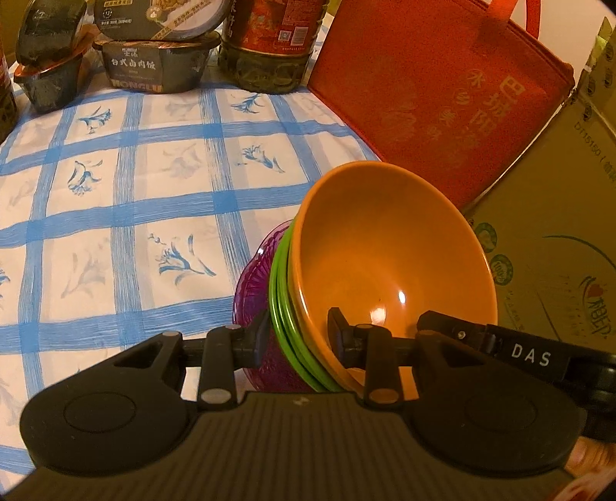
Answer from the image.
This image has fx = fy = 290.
distance from camera to the purple dish at (256, 285)?
(1) 0.137 meters
(2) 0.204 meters

2

Find the depth of the orange bowl at (388, 266).
(1) 0.415 meters
(2) 0.202 meters
(3) 0.098 meters

2

Quick one: depth of the blue-checked tablecloth at (115, 216)?
(1) 0.400 meters
(2) 0.091 meters
(3) 0.244 meters
(4) 0.149 meters

3

Work out how far the point at (95, 170) is from the camera's viewpoint.
(1) 0.444 meters
(2) 0.260 meters

2

What distance is the red tote bag at (434, 88) from the camera at?
(1) 0.153 meters
(2) 0.276 meters

2

Estimate depth: the point at (399, 129).
(1) 0.689 meters
(2) 0.346 meters
(3) 0.174 meters

2

What's the distance to the point at (105, 119) from the camera position?
(1) 0.298 meters
(2) 0.163 meters
(3) 0.547 meters

1

depth from camera for the point at (410, 199)
(1) 0.183 meters
(2) 0.454 meters
(3) 0.716 meters
(4) 0.288 meters

1

